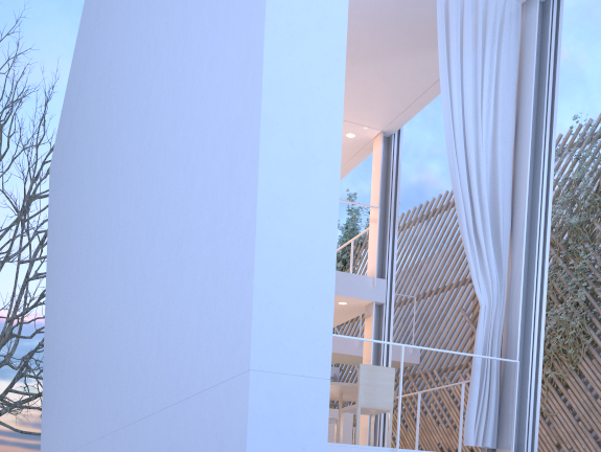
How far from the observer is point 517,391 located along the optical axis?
442cm

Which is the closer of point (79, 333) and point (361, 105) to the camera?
point (79, 333)

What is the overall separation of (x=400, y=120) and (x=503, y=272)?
2068mm

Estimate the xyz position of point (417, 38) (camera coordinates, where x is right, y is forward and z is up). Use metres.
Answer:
(0.67, 5.47, 0.98)

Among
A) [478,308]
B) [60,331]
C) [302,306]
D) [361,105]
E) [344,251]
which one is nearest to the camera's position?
[302,306]

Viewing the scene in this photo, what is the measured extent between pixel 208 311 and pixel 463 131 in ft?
8.87

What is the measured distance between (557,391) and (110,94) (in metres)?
3.89

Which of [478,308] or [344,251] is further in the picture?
[344,251]

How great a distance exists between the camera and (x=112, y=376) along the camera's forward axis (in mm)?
4082

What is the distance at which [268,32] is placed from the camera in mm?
2162

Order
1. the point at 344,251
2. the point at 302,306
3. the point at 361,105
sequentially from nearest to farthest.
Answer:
the point at 302,306, the point at 361,105, the point at 344,251

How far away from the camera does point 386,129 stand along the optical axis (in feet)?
21.6

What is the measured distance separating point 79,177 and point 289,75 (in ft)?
14.4

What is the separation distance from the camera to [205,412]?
2286 mm

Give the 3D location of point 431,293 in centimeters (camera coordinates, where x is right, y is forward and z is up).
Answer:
(127, 872, -62)

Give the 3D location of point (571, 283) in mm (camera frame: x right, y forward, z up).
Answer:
(2029, 6631, -381)

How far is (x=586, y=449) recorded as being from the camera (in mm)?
6134

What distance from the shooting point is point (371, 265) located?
21.0 ft

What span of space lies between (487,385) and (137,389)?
6.23 ft

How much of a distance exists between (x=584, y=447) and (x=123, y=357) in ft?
12.6

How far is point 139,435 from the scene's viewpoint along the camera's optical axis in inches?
127

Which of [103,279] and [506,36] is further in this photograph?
[506,36]

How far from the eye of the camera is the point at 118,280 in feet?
13.5
